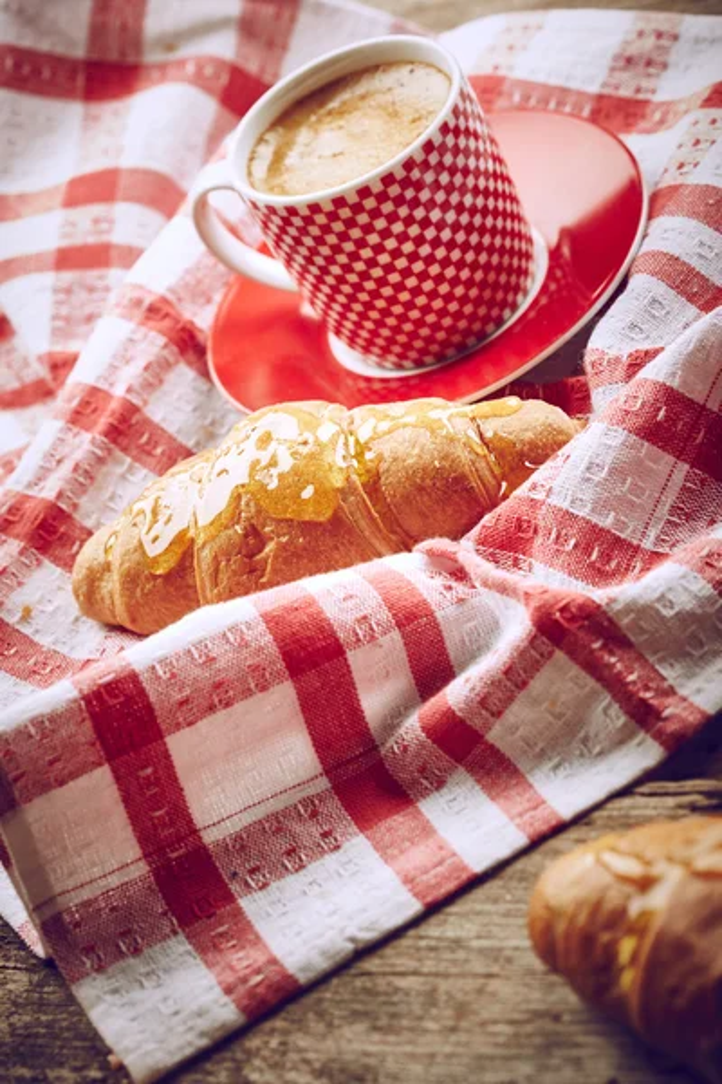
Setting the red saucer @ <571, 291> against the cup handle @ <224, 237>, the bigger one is the red saucer.
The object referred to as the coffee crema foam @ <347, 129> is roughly sixty-six millimetres long.
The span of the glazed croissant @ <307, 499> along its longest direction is one hundred forty-two millimetres.
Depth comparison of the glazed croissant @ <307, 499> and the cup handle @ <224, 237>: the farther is the cup handle.
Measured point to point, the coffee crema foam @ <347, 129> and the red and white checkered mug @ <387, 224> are forty-eight millimetres apart.
